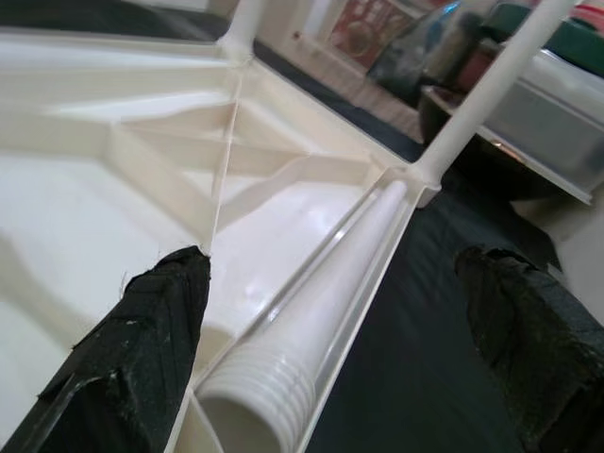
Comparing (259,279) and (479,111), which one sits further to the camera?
(479,111)

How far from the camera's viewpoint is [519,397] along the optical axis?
7.4cm

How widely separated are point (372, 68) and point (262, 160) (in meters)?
0.868

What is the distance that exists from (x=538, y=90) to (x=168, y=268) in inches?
28.81

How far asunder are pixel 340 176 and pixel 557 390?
1.122ft

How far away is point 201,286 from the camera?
96 mm

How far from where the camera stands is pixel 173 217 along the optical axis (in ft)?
0.822

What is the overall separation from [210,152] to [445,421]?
0.800 feet

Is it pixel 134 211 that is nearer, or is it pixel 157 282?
pixel 157 282

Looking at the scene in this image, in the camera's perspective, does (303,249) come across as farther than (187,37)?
No

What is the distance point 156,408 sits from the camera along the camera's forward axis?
0.231 ft

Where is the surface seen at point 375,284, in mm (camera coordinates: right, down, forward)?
(52, 44, 270)

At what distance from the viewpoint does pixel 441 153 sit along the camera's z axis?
470mm

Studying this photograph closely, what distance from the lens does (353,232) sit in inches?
11.86

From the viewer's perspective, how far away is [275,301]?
0.723 feet

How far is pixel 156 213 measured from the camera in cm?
24.9

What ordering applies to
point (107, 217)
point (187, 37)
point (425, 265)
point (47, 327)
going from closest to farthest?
1. point (47, 327)
2. point (107, 217)
3. point (425, 265)
4. point (187, 37)

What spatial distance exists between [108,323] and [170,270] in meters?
0.019

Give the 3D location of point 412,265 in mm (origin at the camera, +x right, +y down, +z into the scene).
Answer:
(106, 41, 364)

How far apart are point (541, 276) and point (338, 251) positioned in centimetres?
18.8

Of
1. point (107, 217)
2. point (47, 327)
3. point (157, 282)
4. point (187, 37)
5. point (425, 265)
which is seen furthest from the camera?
point (187, 37)

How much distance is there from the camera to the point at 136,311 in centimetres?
7.0

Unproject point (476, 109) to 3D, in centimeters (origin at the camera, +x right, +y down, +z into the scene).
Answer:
(20.0, -13.0, 43.5)
